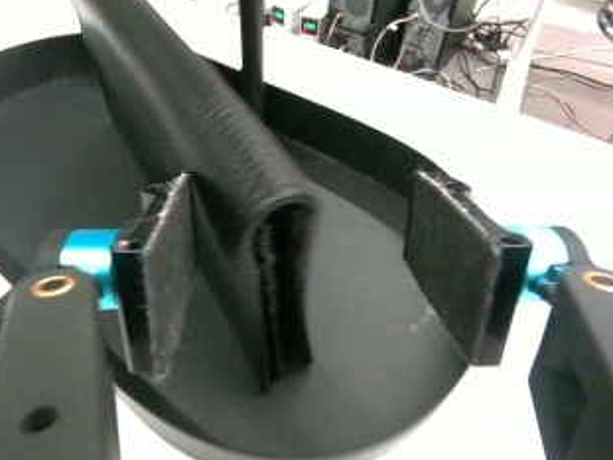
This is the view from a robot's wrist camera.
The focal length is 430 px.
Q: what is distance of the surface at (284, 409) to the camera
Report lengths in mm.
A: 147 millimeters
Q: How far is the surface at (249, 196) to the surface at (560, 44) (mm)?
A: 2110 millimeters
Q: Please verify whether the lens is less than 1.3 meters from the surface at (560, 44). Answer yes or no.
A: no
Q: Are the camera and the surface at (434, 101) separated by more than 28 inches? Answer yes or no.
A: no
